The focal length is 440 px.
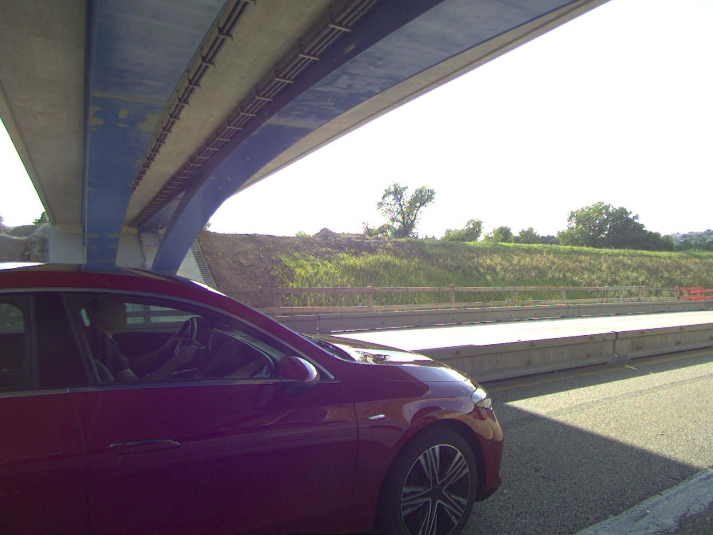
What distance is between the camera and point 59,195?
30291 millimetres

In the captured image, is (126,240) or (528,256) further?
(528,256)

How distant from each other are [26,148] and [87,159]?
3.71 meters

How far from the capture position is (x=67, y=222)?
42136 millimetres

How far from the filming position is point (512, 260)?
70.1 m

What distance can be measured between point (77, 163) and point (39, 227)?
2619 cm

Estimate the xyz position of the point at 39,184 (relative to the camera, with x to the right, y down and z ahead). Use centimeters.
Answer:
(-1973, -495, 2656)

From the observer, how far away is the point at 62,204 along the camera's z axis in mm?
34038

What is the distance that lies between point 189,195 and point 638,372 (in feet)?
75.4

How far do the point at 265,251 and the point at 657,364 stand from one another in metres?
45.3

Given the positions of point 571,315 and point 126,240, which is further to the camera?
point 126,240

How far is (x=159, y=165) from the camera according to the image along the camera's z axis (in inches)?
890

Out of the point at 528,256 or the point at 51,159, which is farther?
the point at 528,256

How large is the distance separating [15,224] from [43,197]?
17221mm

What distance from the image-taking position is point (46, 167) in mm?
22520

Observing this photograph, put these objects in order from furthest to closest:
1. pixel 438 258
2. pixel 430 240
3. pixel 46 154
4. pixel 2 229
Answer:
1. pixel 430 240
2. pixel 438 258
3. pixel 2 229
4. pixel 46 154

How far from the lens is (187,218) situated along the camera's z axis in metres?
28.7

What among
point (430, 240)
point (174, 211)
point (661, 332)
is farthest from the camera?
point (430, 240)

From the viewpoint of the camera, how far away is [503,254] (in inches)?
2819

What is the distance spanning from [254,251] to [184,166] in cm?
2780

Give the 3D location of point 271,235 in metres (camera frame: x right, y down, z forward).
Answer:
(-10.55, -3.86, 54.02)

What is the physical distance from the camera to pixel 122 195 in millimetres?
23143

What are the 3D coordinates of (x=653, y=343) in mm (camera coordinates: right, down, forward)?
(5698, 1402, 8638)
